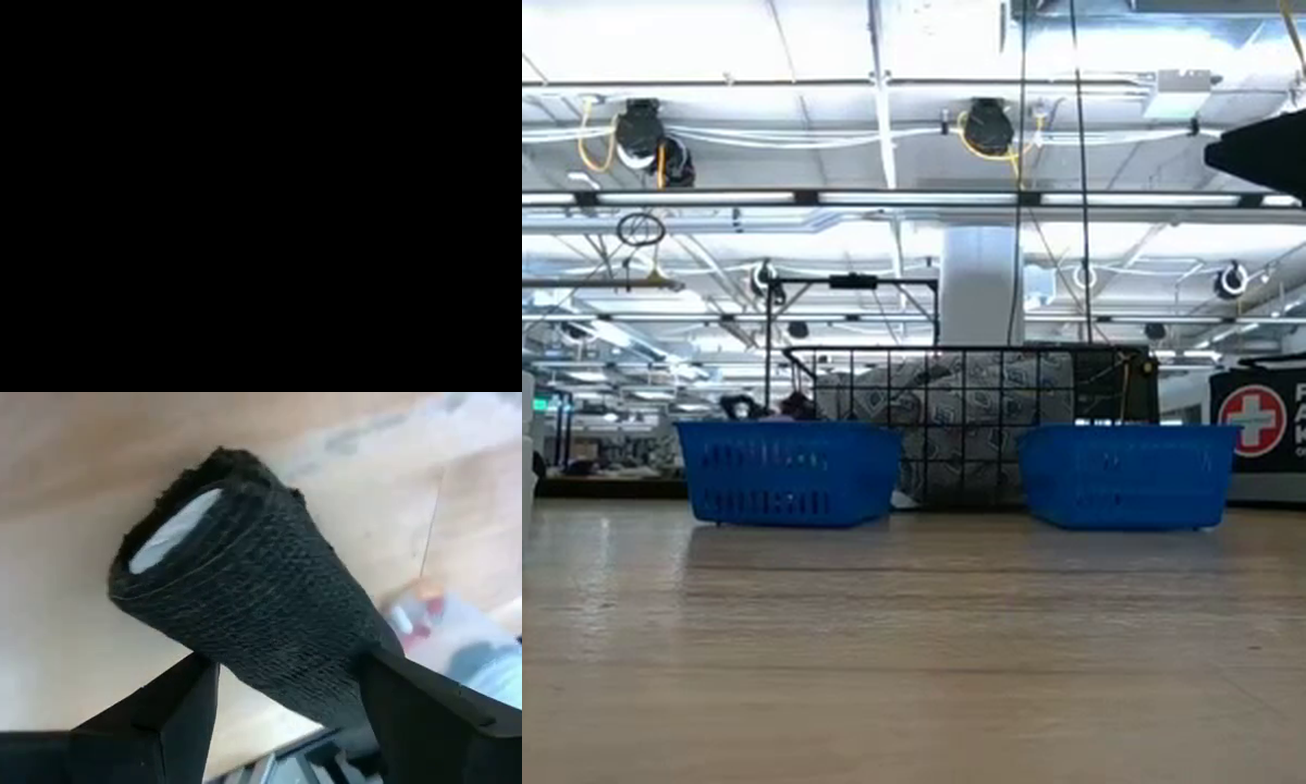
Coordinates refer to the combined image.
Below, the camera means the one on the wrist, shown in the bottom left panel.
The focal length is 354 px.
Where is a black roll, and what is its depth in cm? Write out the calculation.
Pixel: (253, 599)
Opposite edges: (223, 664), (310, 516)
Apparent size = √((310 − 223)² + (664 − 516)²) = 172 px
Physical size ≈ 4.2 cm
Depth = focal length × physical size / apparent size = 354 × 4.2 / 172 = 8.6 cm
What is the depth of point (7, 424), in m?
0.062
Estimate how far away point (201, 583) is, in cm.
7.5
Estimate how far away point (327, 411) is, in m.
0.076
